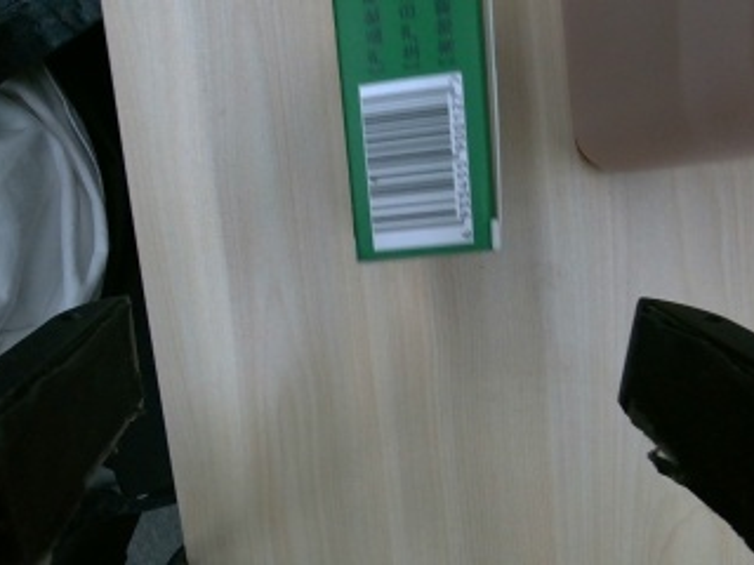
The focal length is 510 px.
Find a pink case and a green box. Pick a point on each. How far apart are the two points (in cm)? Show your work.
Pink case: at (703, 74), depth ≈ 13.7 cm
Green box: at (415, 43), depth ≈ 9.2 cm
Gap across the image ≈ 8.6 cm
Depth gap = 13.7 − 9.2 = 4.5 cm
Distance = √(gap across the image² + depth gap²) = √(8.6² + 4.5²) = 9.7 cm
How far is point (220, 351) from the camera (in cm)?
25.3
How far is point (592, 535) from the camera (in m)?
0.249
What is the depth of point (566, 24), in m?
0.217
